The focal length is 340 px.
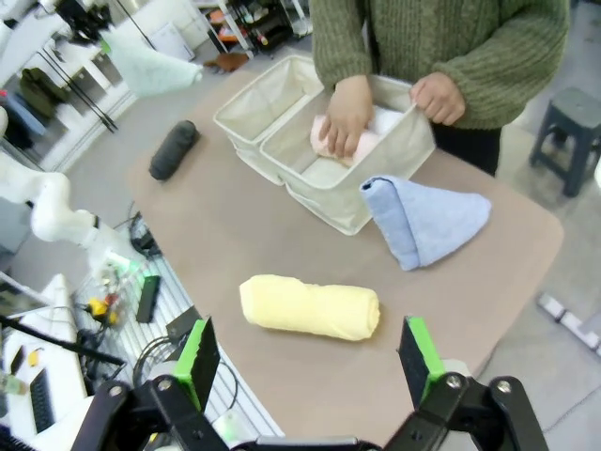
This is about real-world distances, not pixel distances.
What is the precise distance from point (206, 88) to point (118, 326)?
2.79 m

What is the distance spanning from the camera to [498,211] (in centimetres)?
54.5

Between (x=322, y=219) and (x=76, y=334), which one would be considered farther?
(x=76, y=334)

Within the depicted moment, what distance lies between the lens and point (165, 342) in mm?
828

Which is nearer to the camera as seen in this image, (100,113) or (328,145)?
(328,145)

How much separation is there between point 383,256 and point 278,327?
221 millimetres

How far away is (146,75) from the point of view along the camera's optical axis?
2.055 feet

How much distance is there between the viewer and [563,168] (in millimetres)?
1353

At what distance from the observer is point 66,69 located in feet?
10.18

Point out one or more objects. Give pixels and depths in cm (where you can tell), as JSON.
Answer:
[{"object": "yellow roll", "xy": [310, 306], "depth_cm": 51.8}, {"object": "white towel", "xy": [384, 119]}]

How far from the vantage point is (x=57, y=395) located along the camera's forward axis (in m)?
0.81

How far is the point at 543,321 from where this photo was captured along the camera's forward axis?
1154mm

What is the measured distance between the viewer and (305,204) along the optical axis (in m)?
0.68

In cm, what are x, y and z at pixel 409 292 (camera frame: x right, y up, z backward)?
(18.1, -9.9, -54.1)

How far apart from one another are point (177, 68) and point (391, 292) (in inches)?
23.95

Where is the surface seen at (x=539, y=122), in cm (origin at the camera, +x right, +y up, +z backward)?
(140.6, 65.0, -158.4)

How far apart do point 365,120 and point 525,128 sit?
1.59m

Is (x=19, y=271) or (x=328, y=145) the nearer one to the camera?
(x=328, y=145)
